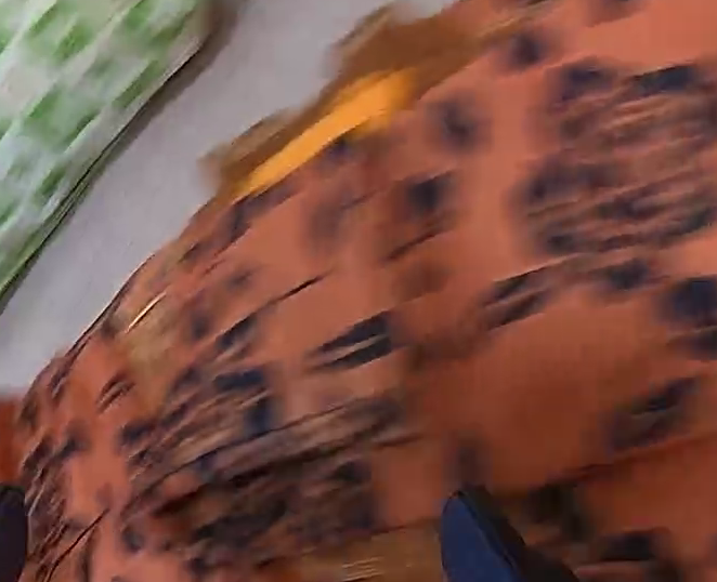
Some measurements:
Query: The spot at [463, 58] from the spot at [569, 58], distance? Use millimetres. A rough figure will do. Format: JSON
Result: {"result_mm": 48}
Query: Report the point-to-point distance between the spot at [573, 166] and the spot at [37, 434]. Use millimetres. A rough figure will do. Format: JSON
Result: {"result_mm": 326}
Query: For this image, determine the depth of the spot at [37, 434]. Use millimetres. A rough figure will do. Format: JSON
Result: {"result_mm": 354}
Query: Between the spot at [463, 58] and the spot at [569, 58], which is nearer the lens? Format: JSON
Result: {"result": "spot at [569, 58]"}
Query: How far are the spot at [89, 529] and the spot at [442, 126] from each other? Use millimetres. A rough figure will do. Format: JSON
Result: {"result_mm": 245}
Query: camera to the spot at [442, 126] distance pls
Use millimetres. A rough figure will do. Format: JSON
Result: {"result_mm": 235}
Query: Of the spot at [48, 319] and the spot at [573, 166], which has the smaller depth? Format: JSON
Result: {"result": "spot at [573, 166]"}
Query: Tell me the distance from the camera to the spot at [89, 529]. Use millimetres. A rough figure will do. Format: JSON
Result: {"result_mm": 289}
